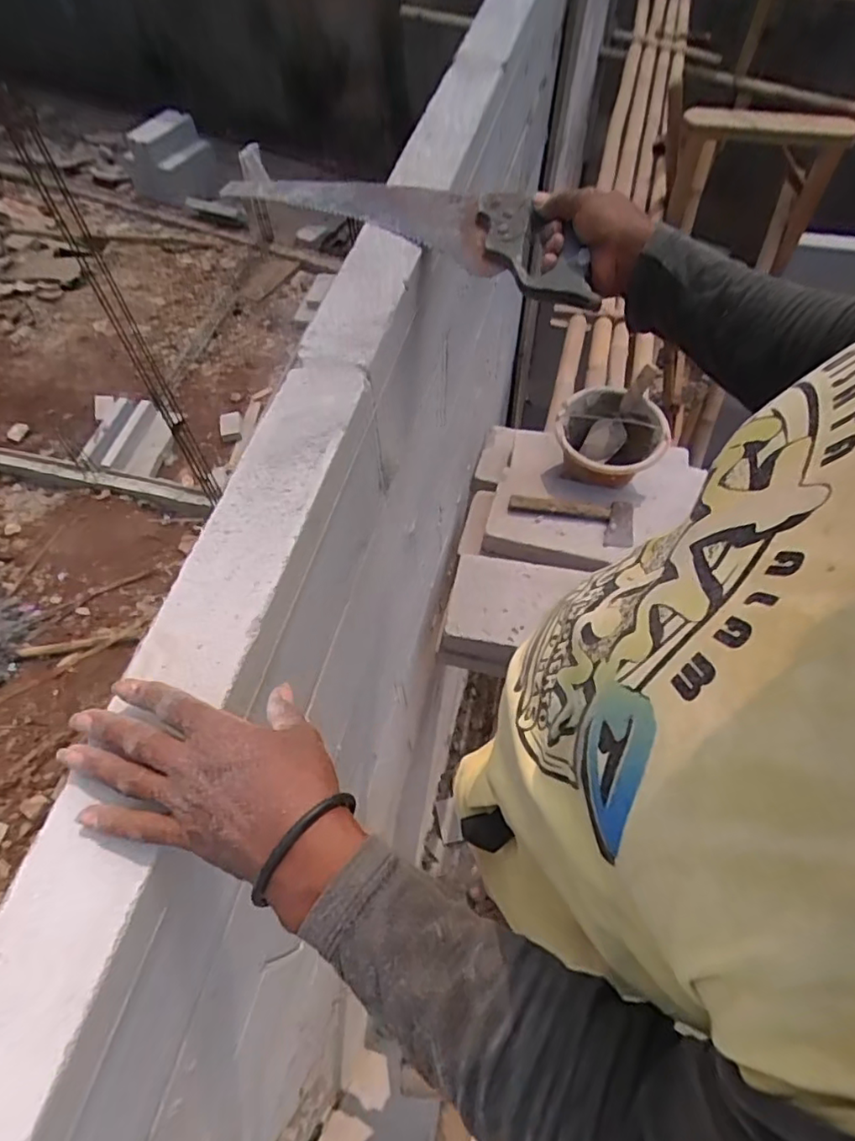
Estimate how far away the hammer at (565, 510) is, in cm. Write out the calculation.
Edges: (507, 510), (632, 519)
Physical span parallel to the image plane ≈ 28.0 cm
Span in pixels = √((632 - 507)² + (519 - 510)²) = 125 px
Focal length ≈ 600 px
Depth = focal length × physical span / span in pixels = 600 × 28.0 / 125 = 134.4 cm
